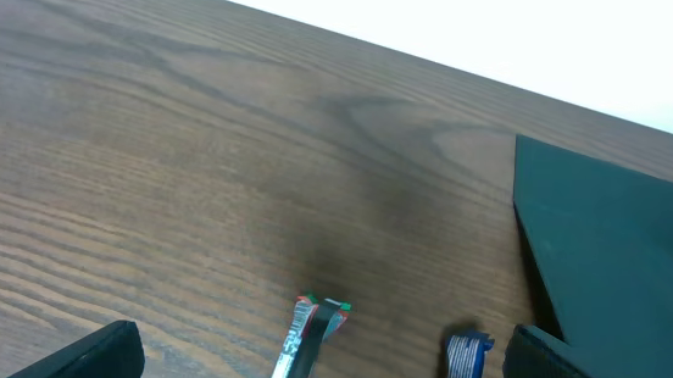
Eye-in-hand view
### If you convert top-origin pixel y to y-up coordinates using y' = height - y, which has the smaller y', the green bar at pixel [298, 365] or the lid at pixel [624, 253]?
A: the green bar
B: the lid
A

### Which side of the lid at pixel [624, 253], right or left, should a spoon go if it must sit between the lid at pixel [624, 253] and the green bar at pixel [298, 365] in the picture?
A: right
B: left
B

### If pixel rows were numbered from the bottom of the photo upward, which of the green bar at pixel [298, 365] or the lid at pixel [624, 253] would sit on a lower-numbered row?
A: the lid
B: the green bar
B

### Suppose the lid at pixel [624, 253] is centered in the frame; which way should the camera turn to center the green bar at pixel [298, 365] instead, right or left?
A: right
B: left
B

